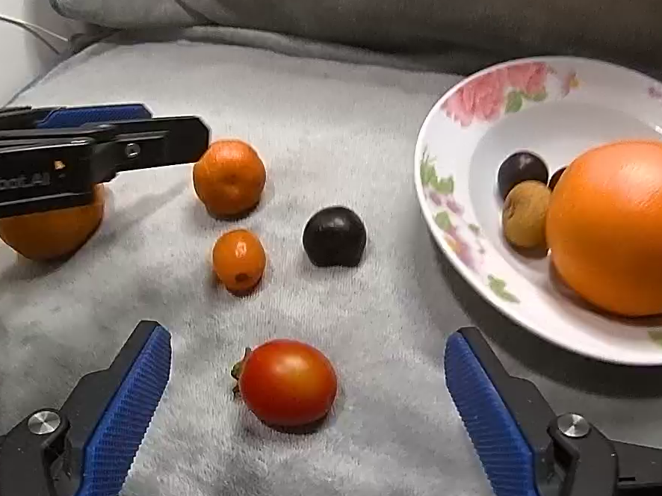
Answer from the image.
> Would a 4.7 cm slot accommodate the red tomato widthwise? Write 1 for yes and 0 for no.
1
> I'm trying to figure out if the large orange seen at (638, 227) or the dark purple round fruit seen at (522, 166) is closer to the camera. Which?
The closer one is the large orange.
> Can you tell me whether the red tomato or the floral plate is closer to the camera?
The red tomato is closer to the camera.
